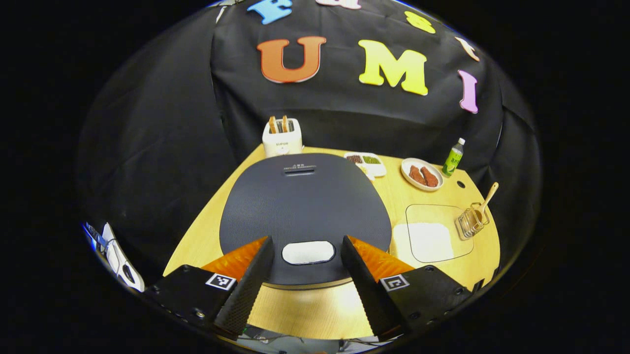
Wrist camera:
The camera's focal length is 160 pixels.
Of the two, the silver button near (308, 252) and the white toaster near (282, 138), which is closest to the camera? silver button
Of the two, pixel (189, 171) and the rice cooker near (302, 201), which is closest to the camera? rice cooker near (302, 201)
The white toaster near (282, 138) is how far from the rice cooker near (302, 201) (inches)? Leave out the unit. 11.5
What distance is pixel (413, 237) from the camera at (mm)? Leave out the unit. 272
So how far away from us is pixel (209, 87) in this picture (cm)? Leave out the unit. 50.3
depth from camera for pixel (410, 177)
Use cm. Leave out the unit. 50.0
